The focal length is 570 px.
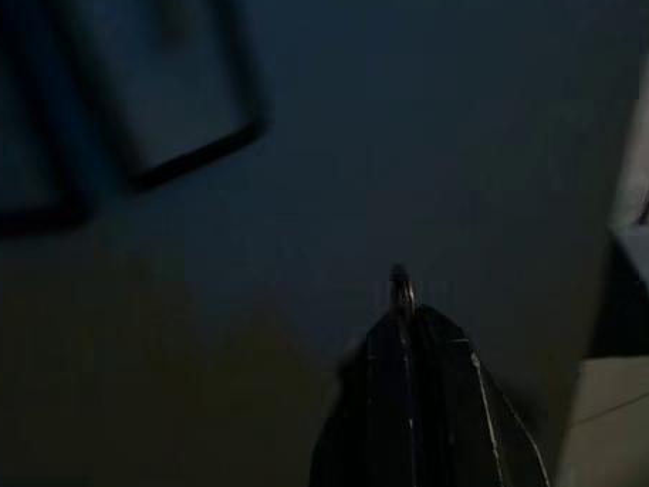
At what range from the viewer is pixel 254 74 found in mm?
235

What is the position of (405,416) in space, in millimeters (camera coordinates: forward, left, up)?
(76, -11, -23)

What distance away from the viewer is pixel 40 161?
225mm

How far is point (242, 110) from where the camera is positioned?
24.1 centimetres

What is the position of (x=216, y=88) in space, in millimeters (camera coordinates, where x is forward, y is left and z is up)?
(232, 43, 62)

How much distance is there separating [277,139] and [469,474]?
0.205 m

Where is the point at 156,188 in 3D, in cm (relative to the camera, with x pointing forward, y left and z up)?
(24.6, 7.0, 2.3)

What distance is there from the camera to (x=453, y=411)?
74 mm

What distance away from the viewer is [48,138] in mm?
222

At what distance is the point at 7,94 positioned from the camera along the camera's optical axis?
8.22 inches

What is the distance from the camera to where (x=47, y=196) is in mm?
234

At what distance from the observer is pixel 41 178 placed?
0.751ft

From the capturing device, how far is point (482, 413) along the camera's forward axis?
0.075 meters
